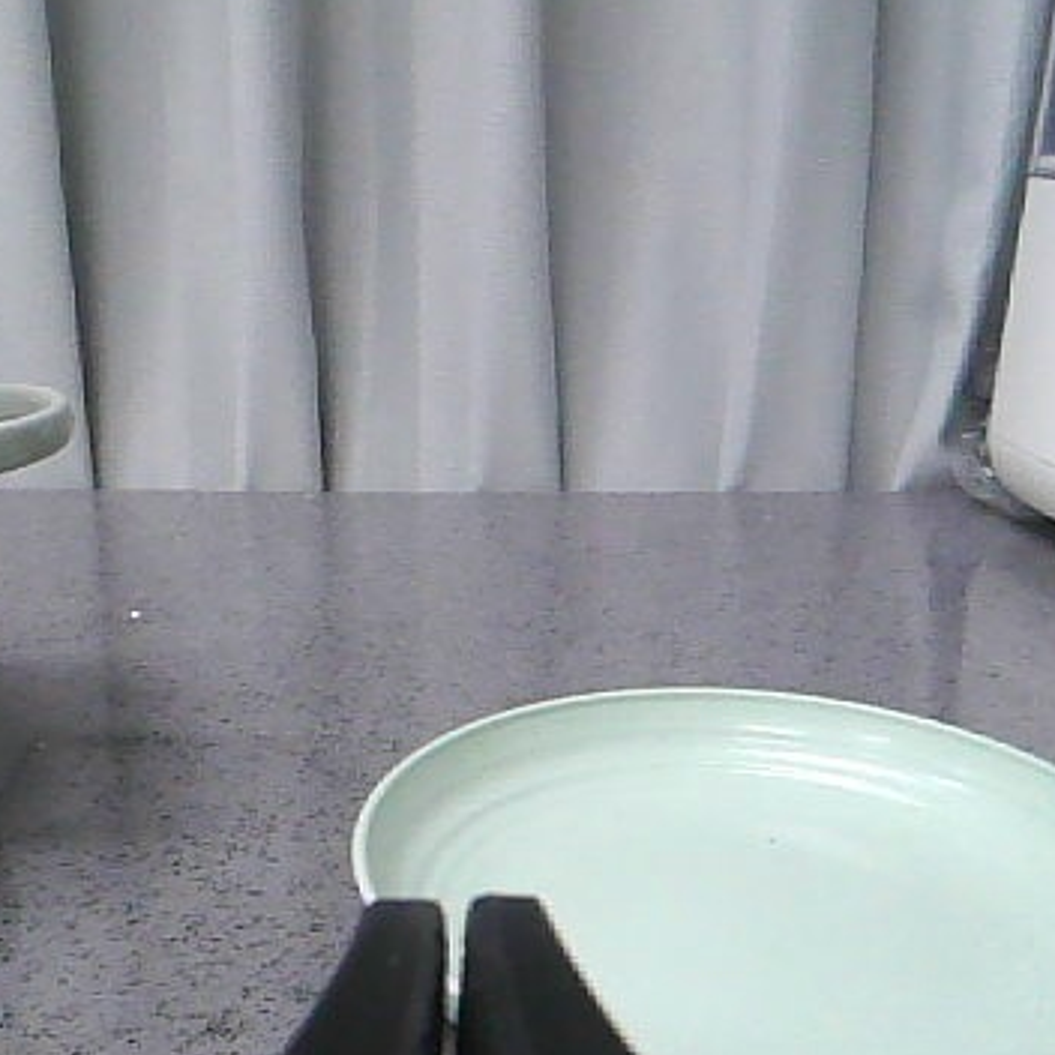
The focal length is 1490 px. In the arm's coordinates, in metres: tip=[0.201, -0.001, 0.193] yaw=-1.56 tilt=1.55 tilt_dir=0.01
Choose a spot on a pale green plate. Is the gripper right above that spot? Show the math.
Pale green plate: pixel (816, 894)
Going straight down, the gripper lands: below the picture
Error right in the picture ≈ 0.093 m
Error up in the picture ≈ 0.228 m
Picture right, in the arm's axes = (cos(yaw), sin(yaw)) = (cos(-1.56), sin(-1.56)) = (0.011, -1.000)
Picture up, in the arm's axes = (-sin(yaw), cos(yaw)) = (1.000, 0.011)
Move = error right * picture right + error up * picture up = 0.093 * (0.011, -1.000) + 0.228 * (1.000, 0.011) = (0.229, -0.090) m
Target = tip + move = (0.201, -0.001) + (0.229, -0.090) = (0.430, -0.091) m
Distance to move = sqrt(0.229^2 + (-0.090)^2) = 0.246 m
Lined up (within 0.02 m)? 0.246 >= 0.02, so no
